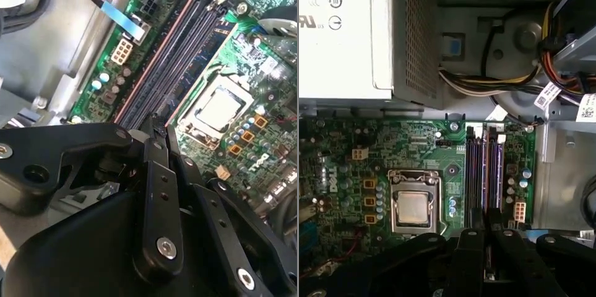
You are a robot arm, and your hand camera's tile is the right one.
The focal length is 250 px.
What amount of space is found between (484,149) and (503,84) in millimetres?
64

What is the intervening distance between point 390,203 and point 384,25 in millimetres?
189

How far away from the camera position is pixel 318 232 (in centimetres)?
26.7

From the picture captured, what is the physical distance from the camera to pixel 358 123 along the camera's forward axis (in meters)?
0.247

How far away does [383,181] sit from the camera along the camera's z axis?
0.821ft

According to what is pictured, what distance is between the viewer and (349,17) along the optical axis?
9.4 centimetres

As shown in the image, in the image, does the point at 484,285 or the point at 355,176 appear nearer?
the point at 484,285

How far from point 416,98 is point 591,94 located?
0.099 meters

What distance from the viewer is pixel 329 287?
0.079 m

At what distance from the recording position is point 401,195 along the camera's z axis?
246 mm

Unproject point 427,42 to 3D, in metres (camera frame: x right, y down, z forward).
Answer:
(-0.013, -0.070, 0.163)

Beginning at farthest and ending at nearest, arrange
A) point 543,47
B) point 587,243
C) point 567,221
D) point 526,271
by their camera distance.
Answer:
point 567,221, point 587,243, point 543,47, point 526,271

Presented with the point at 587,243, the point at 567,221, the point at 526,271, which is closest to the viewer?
the point at 526,271

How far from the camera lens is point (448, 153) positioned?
242 millimetres

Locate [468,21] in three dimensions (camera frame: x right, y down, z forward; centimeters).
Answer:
(2.0, -12.1, 23.2)

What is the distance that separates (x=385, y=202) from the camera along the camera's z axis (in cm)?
25.1

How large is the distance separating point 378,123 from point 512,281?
19.9 centimetres

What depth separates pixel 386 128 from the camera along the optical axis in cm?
24.5

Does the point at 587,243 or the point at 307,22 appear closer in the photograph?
the point at 307,22

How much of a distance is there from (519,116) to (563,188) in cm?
9.2

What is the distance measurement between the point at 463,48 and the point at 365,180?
161 millimetres

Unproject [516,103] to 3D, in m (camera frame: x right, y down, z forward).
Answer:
(0.069, -0.045, 0.239)

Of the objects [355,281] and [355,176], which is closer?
[355,281]
